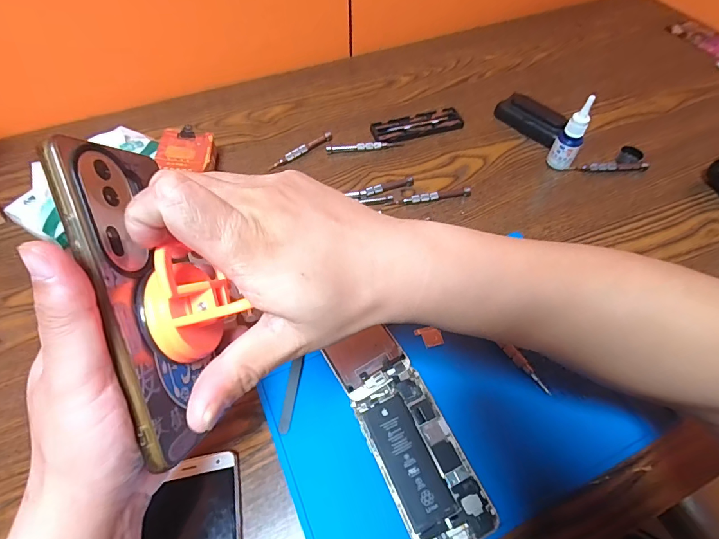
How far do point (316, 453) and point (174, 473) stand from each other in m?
0.108

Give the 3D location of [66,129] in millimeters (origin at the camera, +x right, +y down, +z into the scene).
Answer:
(-418, -200, 564)

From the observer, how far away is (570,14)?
0.726 m

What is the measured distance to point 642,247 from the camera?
0.451 meters

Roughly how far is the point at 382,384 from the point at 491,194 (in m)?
0.284

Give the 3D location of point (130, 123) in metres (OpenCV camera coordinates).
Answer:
(-0.338, -0.215, 0.582)

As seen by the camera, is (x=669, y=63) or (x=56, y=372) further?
(x=669, y=63)

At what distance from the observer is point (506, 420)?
1.096 feet

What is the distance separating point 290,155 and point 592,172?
0.392 m

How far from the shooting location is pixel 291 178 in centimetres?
21.1

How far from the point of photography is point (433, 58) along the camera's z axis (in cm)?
67.1

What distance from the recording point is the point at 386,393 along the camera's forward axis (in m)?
0.347

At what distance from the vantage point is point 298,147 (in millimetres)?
528

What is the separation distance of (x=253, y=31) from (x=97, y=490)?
2.369 ft

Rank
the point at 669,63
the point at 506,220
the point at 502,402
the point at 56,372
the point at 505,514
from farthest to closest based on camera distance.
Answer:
the point at 669,63, the point at 506,220, the point at 502,402, the point at 505,514, the point at 56,372

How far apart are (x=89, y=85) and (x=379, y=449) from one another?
675 mm

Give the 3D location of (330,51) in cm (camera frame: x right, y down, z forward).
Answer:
(-5.0, -38.3, 69.2)

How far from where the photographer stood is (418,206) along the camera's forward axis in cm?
47.8

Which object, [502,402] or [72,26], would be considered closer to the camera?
[502,402]

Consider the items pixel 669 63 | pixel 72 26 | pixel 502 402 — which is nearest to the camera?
pixel 502 402

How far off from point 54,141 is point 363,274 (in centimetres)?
15.0

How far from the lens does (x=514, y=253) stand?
221 millimetres

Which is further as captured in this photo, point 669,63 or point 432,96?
point 669,63
